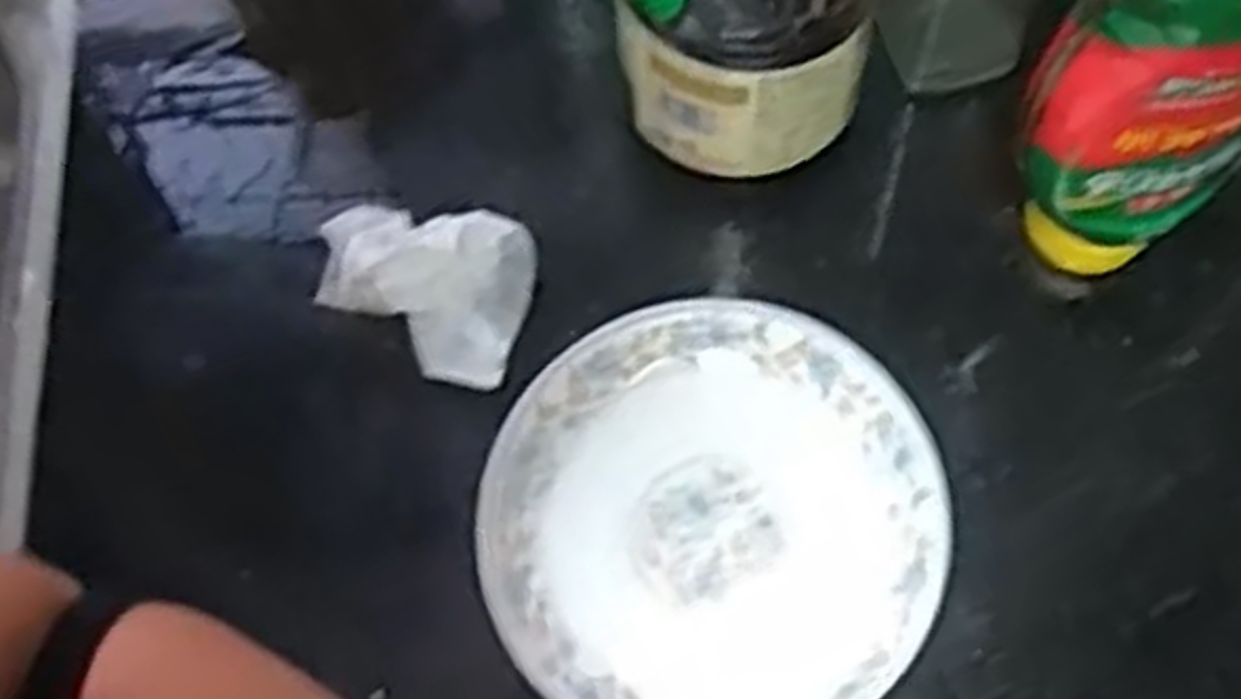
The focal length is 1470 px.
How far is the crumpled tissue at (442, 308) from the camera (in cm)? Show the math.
Opposite edges: (315, 296), (534, 296)
True span ≈ 9.1 cm
Span in pixels = 534 − 315 = 219 px
Depth = focal length × true span / span in pixels = 1470 × 9.1 / 219 = 61.1 cm
